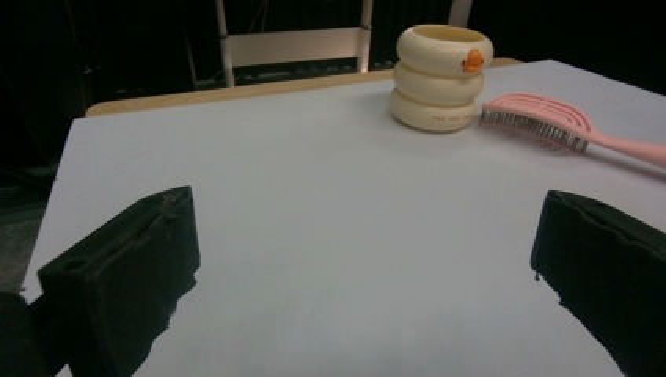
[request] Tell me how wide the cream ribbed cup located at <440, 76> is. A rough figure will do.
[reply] 10 cm
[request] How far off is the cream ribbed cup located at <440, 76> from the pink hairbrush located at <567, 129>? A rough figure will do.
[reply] 15 cm
